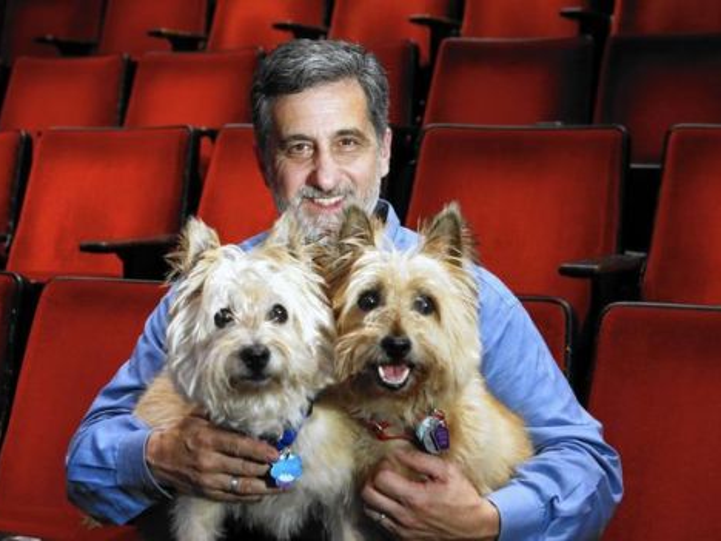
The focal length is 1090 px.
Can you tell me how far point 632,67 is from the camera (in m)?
2.36

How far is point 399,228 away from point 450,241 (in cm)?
20

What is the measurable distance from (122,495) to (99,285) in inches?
18.4

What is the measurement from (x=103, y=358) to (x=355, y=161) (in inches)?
19.5

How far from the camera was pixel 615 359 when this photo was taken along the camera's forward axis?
48.1 inches

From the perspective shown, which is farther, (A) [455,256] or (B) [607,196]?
(B) [607,196]

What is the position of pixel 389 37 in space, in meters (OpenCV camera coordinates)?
(0.08, -0.65, 3.05)

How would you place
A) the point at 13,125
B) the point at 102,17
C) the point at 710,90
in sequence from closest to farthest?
1. the point at 710,90
2. the point at 13,125
3. the point at 102,17

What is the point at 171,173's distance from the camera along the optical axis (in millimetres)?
2258

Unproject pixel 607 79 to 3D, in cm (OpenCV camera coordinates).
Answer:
(54, -42, 239)

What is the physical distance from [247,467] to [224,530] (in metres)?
0.11

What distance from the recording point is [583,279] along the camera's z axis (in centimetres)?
175

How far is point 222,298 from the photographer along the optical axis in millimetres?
973

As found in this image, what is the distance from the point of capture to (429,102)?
254cm

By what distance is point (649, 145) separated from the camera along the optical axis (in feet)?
7.61

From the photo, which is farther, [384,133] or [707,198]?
[707,198]

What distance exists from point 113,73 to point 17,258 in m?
0.85

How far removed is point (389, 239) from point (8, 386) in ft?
2.43

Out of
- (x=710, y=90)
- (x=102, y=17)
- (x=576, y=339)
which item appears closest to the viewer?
(x=576, y=339)

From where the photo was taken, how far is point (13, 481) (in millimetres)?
1505

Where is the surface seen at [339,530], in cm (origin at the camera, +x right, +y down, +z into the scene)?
(-2, 23, 97)

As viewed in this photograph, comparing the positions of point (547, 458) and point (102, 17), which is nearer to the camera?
point (547, 458)

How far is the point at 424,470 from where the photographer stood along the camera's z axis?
96 cm
